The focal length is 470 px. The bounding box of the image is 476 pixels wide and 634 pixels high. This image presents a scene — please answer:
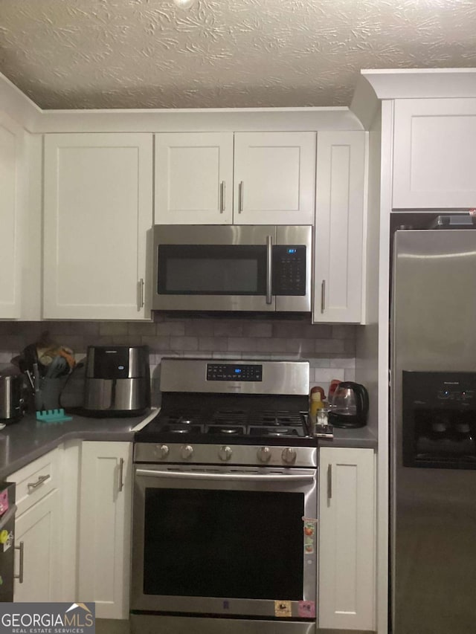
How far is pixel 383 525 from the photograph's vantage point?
186cm

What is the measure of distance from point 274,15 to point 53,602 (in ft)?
7.55

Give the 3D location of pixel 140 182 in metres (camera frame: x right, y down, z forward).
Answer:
(-0.47, -0.65, 2.24)

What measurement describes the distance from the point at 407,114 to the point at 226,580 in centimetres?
206

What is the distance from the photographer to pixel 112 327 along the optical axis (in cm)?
257

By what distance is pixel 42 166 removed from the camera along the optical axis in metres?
2.28

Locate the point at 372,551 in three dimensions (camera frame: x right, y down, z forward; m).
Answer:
(0.55, 0.96, 1.91)

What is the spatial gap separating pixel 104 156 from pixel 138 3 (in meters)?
0.86

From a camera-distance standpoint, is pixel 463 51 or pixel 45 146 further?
pixel 45 146

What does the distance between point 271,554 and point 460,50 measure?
209cm

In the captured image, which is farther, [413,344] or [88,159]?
[88,159]

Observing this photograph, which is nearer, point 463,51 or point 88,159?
point 463,51

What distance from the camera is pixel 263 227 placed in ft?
7.13

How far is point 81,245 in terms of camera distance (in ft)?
7.44

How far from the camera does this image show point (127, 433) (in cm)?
196

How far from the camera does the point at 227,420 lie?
2.21 meters

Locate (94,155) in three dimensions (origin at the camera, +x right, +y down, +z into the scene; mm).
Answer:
(-691, -779, 2254)

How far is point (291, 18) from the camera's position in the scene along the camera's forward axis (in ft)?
5.12

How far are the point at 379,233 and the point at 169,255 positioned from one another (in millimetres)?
945

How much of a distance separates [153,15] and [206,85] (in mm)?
490

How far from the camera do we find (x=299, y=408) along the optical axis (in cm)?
237
